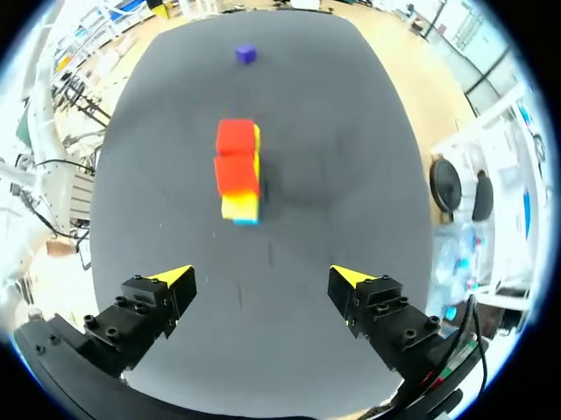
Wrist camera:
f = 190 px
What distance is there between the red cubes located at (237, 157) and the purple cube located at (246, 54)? 29.1 centimetres
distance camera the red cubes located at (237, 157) 14.2 centimetres
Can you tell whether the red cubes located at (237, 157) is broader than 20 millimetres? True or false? true
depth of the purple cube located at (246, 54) 27.5 centimetres
